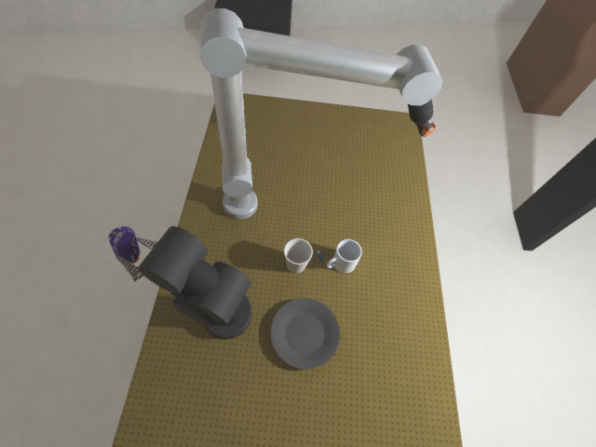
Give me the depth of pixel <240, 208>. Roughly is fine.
From the viewpoint of this photo, pixel <240, 208> is 1204 millimetres away.
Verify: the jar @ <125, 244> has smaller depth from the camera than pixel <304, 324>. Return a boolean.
true
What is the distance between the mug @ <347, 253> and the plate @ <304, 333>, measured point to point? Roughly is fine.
From the mug @ <347, 253> to the plate @ <304, 333> it is 302 millimetres.
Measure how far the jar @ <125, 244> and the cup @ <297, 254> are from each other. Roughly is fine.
The 3D distance between the jar @ <125, 244> and the cup @ <297, 254> comes to 508 millimetres.
